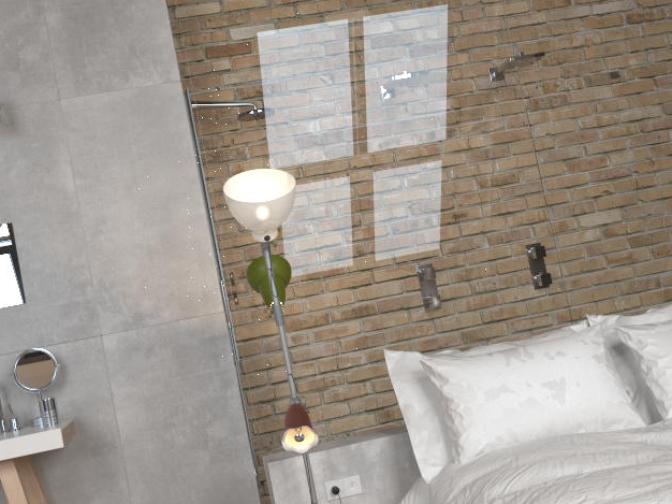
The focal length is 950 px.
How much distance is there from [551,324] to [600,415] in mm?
729

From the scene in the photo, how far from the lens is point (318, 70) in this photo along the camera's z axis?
4020 millimetres

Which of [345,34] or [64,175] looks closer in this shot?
[345,34]

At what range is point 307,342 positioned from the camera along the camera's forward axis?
391cm

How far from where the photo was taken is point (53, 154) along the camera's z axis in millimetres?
4416

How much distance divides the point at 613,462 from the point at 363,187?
1.56 m

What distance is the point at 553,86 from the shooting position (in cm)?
420

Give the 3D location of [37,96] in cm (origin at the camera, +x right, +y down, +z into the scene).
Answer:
(-141, -73, 442)

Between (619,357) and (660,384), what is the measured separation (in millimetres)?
264

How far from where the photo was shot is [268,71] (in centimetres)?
398

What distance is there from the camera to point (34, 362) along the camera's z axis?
4.22m

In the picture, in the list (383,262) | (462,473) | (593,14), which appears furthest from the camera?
(593,14)

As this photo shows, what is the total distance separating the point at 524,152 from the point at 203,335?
5.55ft

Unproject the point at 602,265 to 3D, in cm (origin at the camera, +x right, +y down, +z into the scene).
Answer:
(116, 6, 417)

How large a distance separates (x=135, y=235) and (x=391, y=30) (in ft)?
4.96

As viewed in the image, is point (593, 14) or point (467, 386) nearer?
point (467, 386)

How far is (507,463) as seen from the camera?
3.17m

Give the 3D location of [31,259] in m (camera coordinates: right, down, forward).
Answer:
(-1.41, 0.03, 4.36)

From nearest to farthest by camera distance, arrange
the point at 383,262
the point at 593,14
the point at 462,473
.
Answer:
the point at 462,473 < the point at 383,262 < the point at 593,14

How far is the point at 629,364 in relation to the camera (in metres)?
3.75

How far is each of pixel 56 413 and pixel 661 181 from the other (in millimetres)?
2825

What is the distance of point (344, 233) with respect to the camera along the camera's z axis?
3.98 meters
